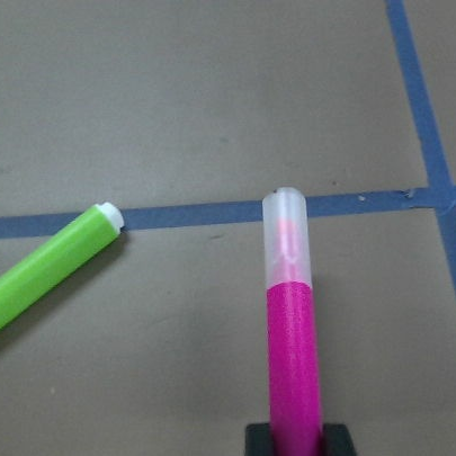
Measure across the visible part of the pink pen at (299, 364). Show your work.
True span ≈ 1.4 cm
Edge pixels: (269, 366), (316, 363)
Span in pixels = √((316 - 269)² + (366 - 363)²) = 47 px
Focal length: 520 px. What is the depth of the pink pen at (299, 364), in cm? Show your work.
Distance = focal length · true span / span in pixels = 520 · 1.4 / 47 = 15.5 cm
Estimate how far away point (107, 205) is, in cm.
20.8
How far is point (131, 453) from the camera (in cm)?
18.5
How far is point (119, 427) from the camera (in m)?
0.188
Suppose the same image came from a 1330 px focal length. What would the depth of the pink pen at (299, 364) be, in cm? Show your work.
Distance = focal length · true span / span in pixels = 1330 · 1.4 / 47 = 39.6 cm
